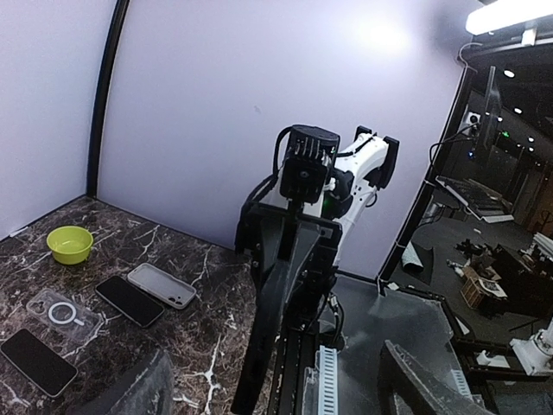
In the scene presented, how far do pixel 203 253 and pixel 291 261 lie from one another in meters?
0.580

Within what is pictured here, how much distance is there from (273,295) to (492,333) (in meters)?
3.073

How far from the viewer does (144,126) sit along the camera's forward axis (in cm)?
82.7

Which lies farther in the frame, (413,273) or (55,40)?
(413,273)

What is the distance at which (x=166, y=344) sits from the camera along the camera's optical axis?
482mm

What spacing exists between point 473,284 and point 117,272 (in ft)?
10.428

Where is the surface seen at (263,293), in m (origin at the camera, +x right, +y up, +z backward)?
(-0.003, -0.041, -0.140)

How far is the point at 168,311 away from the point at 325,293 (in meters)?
0.343

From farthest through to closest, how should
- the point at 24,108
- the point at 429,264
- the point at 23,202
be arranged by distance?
1. the point at 429,264
2. the point at 23,202
3. the point at 24,108

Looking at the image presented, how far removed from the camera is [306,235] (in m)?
0.262

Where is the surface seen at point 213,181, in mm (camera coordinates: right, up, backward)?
(-161, 78, -850)

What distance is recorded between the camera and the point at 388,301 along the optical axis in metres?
0.805

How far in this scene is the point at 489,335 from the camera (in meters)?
2.024

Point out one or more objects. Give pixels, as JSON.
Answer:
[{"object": "round ring", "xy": [56, 313]}]

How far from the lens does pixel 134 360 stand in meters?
0.425

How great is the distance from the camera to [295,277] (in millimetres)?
232

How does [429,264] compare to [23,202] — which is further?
[429,264]

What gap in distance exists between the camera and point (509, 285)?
97.61 inches
